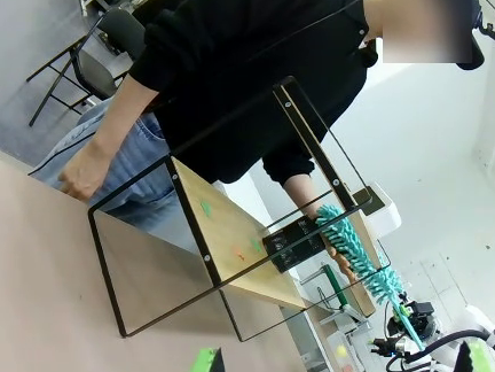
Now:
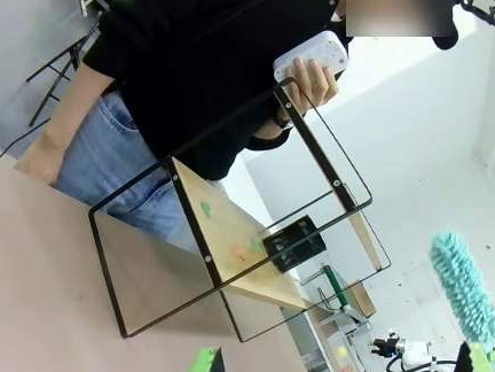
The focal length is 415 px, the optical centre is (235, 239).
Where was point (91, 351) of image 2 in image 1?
[90, 352]
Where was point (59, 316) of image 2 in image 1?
[58, 316]
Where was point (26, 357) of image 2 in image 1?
[27, 358]
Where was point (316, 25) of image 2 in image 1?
moved
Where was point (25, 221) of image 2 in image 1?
[25, 221]
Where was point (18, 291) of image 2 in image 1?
[18, 291]
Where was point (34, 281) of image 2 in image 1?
[34, 282]
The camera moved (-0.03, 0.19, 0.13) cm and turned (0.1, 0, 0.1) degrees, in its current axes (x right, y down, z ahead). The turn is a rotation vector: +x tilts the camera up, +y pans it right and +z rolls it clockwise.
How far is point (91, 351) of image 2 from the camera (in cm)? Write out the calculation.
In image 1: (90, 352)
Lens distortion: too large to triangulate
Depth ≈ 57.4 cm
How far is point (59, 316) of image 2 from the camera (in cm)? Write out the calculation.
In image 1: (58, 316)
Lens distortion: too large to triangulate
Depth ≈ 54.8 cm
